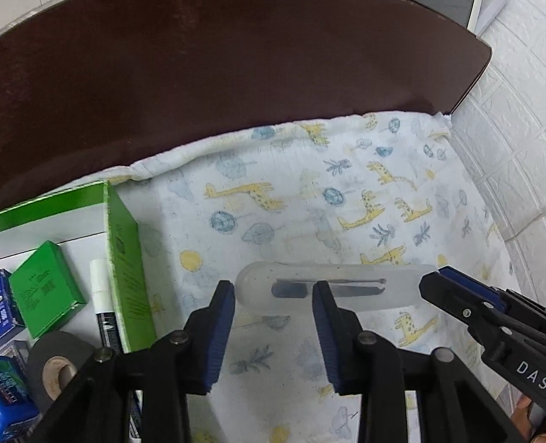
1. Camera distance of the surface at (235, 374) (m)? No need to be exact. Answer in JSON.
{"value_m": 0.17}
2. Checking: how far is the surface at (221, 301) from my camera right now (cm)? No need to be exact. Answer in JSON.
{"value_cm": 11}
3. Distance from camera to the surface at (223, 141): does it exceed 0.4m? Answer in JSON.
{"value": false}
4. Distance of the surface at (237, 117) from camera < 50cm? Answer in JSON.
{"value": true}
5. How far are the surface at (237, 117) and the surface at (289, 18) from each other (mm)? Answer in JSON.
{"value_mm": 111}
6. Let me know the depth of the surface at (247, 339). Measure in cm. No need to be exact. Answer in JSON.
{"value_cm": 18}
